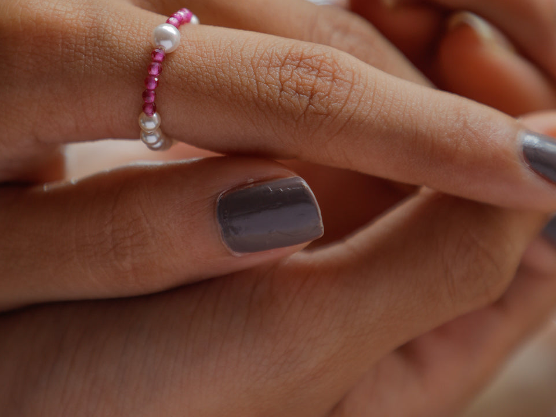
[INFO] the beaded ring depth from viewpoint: 0.14 m
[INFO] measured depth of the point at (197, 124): 0.14 m
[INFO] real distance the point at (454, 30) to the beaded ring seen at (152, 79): 0.06 m
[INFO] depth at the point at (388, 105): 0.14 m
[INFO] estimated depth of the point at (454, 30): 0.17 m
